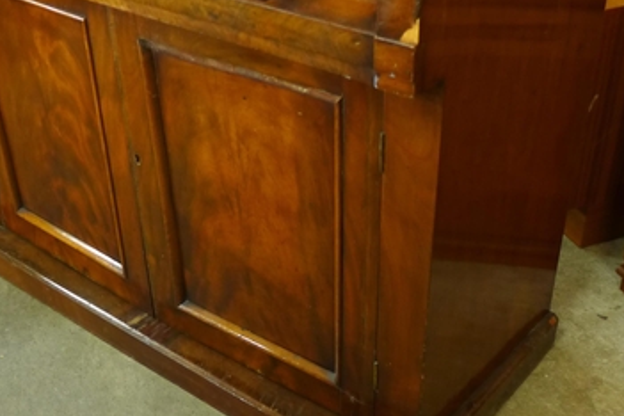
What does the cabinet door panel at 262,210 measure lengthwise? (Unit: m)
0.63 m.
Which has the larger depth value, the plinth base at 253,390 or the desk side panel at 516,48?
The plinth base.
Could you tell me whether the cabinet door panel at 262,210 would fit into a gap 0.6 m wide?
Yes.
What is the direct line distance between the desk side panel at 516,48 and the plinth base at 253,390? (Unit: m)
0.78 m.
